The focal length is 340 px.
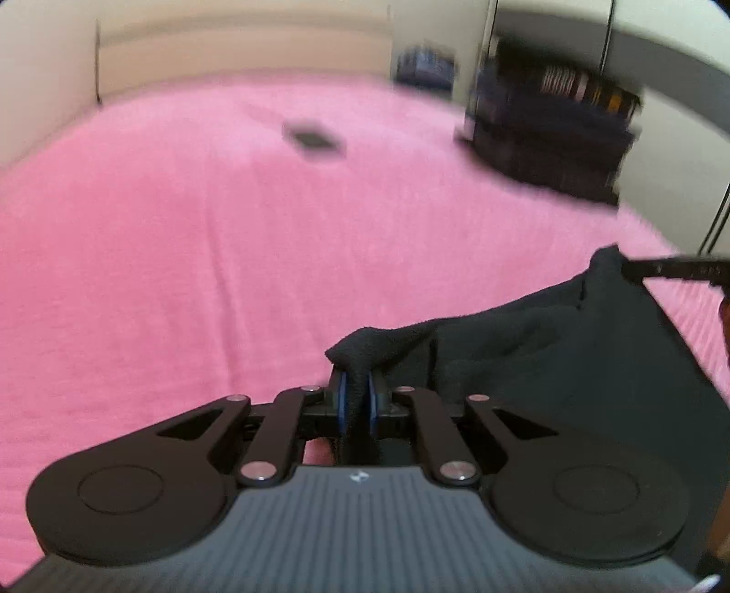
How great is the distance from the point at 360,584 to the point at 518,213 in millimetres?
531

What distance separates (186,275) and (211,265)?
0.97 inches

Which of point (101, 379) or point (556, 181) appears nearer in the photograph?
point (101, 379)

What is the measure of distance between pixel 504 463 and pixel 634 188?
178.0cm

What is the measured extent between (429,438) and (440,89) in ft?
6.43

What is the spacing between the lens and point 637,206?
1.18 metres

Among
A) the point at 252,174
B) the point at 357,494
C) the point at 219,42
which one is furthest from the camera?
the point at 219,42

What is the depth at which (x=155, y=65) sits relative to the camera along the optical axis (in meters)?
1.06

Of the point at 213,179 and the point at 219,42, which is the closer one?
the point at 213,179

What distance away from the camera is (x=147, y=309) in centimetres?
22.6

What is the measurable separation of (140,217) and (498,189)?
0.55m

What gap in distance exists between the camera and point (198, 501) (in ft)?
0.17

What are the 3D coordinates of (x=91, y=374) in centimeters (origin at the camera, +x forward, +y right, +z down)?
(17.2, -18.2, 4.8)

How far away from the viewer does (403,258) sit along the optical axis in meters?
0.33

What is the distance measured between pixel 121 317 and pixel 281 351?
13.4 cm

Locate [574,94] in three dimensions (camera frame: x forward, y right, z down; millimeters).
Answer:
(473, 411, -404)

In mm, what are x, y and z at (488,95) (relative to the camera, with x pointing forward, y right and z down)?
(597, 272, -446)

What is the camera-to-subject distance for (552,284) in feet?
1.10

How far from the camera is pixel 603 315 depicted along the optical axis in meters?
0.24

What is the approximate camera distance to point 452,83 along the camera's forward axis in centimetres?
157.3

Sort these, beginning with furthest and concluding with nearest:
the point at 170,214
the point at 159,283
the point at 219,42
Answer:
the point at 219,42, the point at 170,214, the point at 159,283

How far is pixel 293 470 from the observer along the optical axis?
64 millimetres

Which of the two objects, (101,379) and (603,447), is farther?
(101,379)
